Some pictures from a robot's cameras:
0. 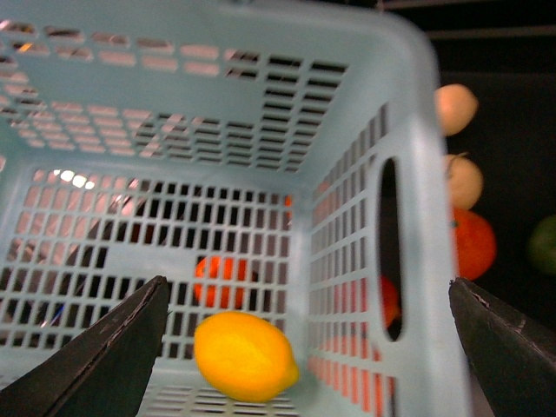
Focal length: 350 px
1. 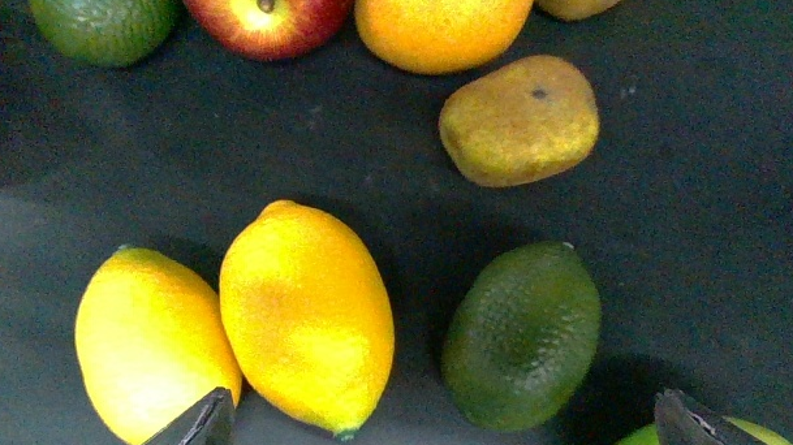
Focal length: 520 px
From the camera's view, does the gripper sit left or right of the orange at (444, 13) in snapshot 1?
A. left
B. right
A.
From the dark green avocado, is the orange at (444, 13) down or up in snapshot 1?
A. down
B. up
B.
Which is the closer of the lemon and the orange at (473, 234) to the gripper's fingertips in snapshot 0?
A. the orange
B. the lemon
B.
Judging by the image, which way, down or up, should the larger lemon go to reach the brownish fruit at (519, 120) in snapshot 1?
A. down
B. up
B.
